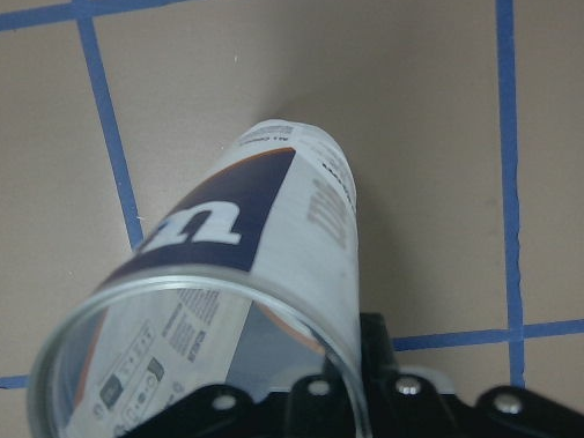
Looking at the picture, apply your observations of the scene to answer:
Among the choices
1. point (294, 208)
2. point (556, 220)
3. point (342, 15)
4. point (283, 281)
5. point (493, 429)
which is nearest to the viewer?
point (493, 429)

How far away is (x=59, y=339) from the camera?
0.146 meters

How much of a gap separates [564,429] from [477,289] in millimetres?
256

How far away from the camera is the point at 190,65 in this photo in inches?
12.53

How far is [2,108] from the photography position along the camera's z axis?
1.106ft

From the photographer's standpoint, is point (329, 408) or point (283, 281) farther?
point (283, 281)

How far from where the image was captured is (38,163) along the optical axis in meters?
0.345

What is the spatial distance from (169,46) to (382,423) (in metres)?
0.263

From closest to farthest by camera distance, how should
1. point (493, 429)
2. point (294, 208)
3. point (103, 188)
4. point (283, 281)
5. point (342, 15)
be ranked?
point (493, 429), point (283, 281), point (294, 208), point (342, 15), point (103, 188)

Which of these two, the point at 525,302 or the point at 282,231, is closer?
the point at 282,231

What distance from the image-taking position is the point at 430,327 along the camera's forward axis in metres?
0.352

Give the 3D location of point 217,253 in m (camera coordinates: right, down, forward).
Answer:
(-0.018, 0.008, 0.131)

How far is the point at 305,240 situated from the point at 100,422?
0.082 meters

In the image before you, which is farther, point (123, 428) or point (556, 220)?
point (556, 220)

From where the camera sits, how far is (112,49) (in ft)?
1.050

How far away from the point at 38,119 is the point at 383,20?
0.706 feet

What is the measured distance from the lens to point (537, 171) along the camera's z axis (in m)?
0.316

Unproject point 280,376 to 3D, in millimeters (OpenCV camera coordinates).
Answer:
(-3, 47, 164)

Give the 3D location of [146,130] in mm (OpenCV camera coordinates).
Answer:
(-88, -54, 332)

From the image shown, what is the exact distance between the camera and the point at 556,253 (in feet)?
1.080

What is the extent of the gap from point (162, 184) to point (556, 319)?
26.6cm

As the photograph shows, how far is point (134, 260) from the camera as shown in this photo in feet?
0.453

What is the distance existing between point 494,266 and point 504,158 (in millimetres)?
68
